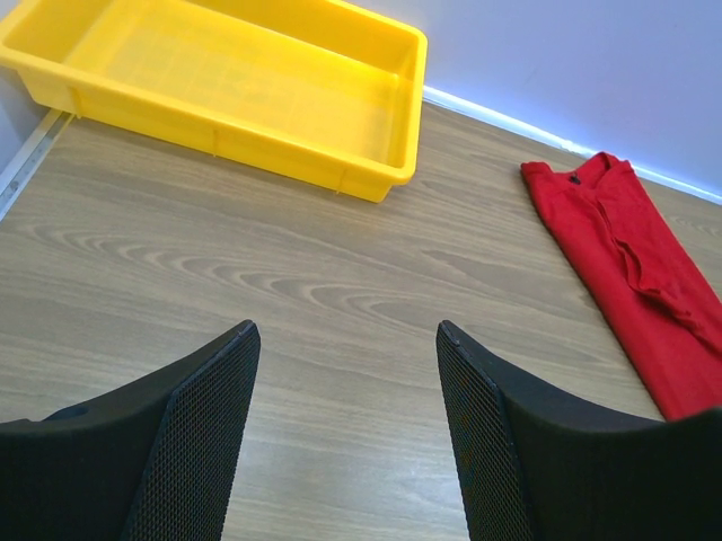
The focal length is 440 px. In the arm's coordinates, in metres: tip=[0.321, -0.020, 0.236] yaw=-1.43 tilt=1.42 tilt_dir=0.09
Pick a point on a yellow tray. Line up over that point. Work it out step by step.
Yellow tray: at (299, 89)
Going straight down, the gripper lands at: (272, 444)
Error right in the picture: about -0.010 m (measured in the arm's xy plane; from this camera angle, the point appears right of the landing spot)
Error up in the picture: about 0.389 m
Picture right, in the arm's axes = (cos(yaw), sin(yaw)) = (cos(-1.43), sin(-1.43)) = (0.140, -0.990)
Picture up, in the arm's axes = (-sin(yaw), cos(yaw)) = (0.990, 0.140)
Move = error right * picture right + error up * picture up = -0.010 * (0.140, -0.990) + 0.389 * (0.990, 0.140) = (0.384, 0.064) m
New position = tip + move = (0.321, -0.020) + (0.384, 0.064) = (0.705, 0.044) m
Length of the move = sqrt(0.384^2 + 0.064^2) = 0.389 m
Lined up before moving (within 0.02 m)? 0.389 >= 0.02, so no
